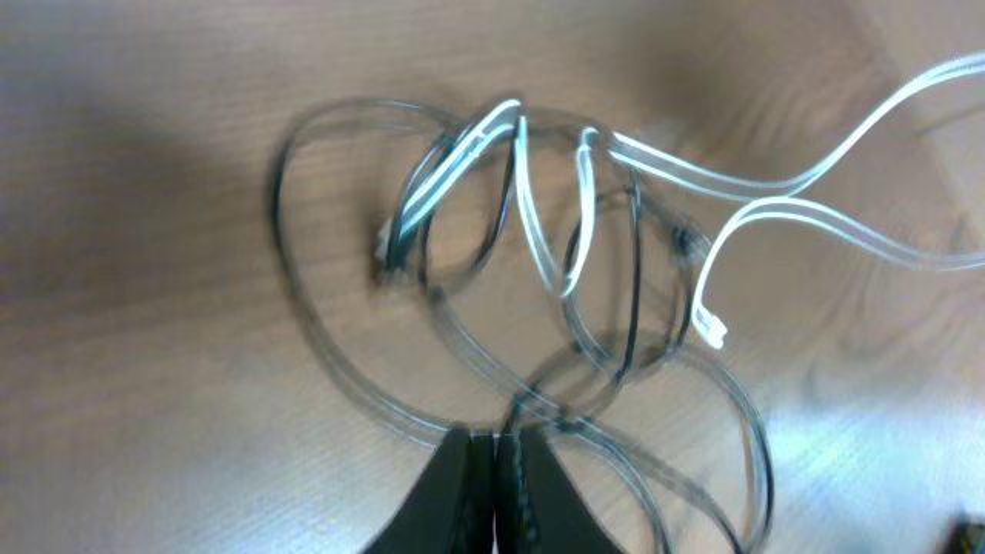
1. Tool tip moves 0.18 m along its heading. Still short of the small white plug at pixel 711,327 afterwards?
yes
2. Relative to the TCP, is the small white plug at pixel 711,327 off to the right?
yes
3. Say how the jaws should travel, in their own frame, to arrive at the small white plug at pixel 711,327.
0.159 m right, 0.122 m down and 0.244 m forward
